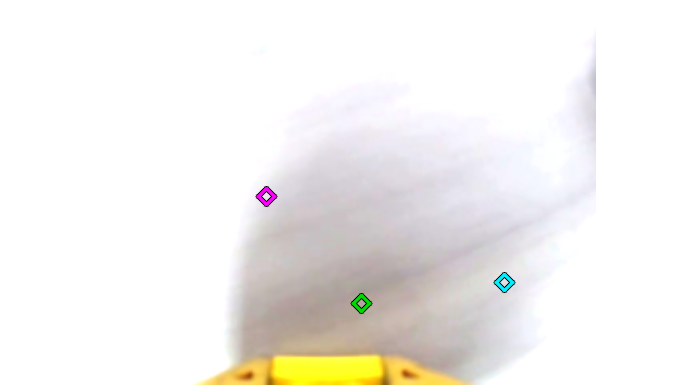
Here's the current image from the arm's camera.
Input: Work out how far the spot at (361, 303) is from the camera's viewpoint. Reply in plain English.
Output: From the look of it, the spot at (361, 303) is 8.6 cm from the camera.
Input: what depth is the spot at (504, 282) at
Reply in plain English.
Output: The image puts the spot at (504, 282) at a depth of 8.6 cm.
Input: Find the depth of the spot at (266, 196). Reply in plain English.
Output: Seen from the camera, the spot at (266, 196) lies at a depth of 8.2 cm.
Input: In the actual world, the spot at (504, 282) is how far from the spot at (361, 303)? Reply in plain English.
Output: The spot at (504, 282) and the spot at (361, 303) sit about 4.2 cm from each other.
